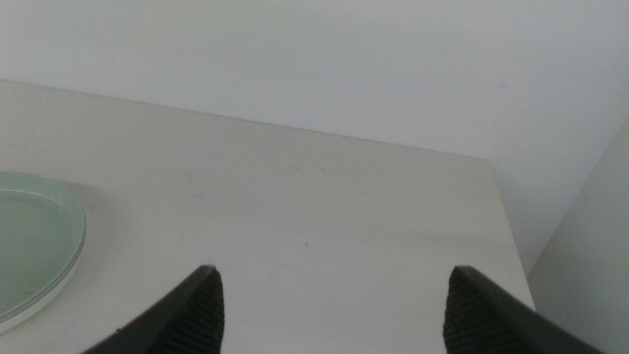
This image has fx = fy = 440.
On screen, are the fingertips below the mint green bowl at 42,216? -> yes
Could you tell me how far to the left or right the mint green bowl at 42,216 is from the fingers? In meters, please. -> left by 0.281
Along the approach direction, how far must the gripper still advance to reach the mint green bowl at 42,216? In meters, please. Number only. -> 0.306
